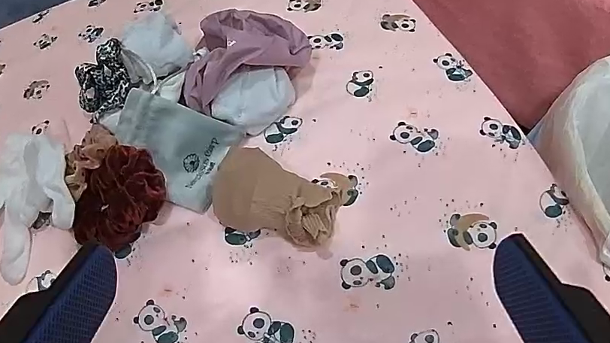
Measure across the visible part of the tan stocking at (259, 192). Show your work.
Actual span: about 8.1 cm
Endpoints: (214, 179), (336, 216)
Apparent span = sqrt((336 - 214)^2 + (216 - 179)^2) = 127 px
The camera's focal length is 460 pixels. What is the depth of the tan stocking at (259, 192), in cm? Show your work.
Distance from the camera = focal length * actual span / apparent span = 460 * 8.1 / 127 = 29.3 cm
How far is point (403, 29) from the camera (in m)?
0.433
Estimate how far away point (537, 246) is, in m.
0.272
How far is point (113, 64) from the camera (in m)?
0.375
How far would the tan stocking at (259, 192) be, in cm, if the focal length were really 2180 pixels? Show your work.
Distance from the camera = focal length * actual span / apparent span = 2180 * 8.1 / 127 = 139.0 cm
